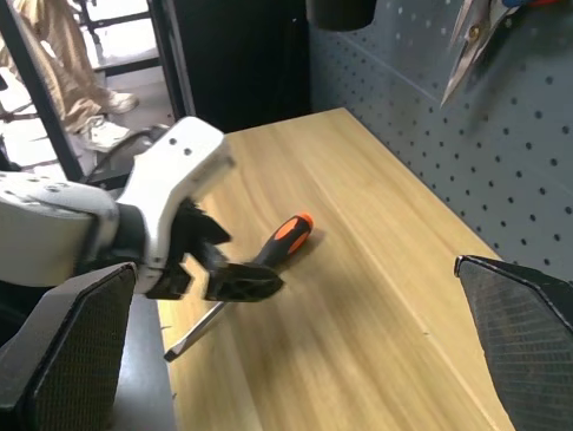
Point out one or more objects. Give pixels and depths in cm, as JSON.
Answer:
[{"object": "screwdriver", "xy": [280, 240], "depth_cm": 40.6}]

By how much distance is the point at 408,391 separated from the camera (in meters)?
0.309

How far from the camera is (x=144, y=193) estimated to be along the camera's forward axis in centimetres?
28.5

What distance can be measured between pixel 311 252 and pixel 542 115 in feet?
0.670

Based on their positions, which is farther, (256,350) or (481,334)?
(256,350)

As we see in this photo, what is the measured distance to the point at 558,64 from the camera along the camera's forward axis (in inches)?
11.64

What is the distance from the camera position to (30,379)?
0.059m

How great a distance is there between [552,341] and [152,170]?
25.3 cm

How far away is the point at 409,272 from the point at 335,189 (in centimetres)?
13.3

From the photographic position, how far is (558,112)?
12.04 inches

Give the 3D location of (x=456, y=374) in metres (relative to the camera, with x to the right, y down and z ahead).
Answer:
(0.115, 0.108, 0.316)

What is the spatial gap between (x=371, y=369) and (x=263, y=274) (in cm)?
10.1

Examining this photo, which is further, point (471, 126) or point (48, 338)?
point (471, 126)

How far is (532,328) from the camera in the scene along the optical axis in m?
0.079

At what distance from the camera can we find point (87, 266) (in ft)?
0.826

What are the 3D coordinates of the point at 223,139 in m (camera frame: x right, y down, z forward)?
(-0.039, -0.046, 0.283)

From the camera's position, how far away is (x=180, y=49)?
71.1 cm

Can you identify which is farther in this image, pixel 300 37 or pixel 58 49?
pixel 58 49
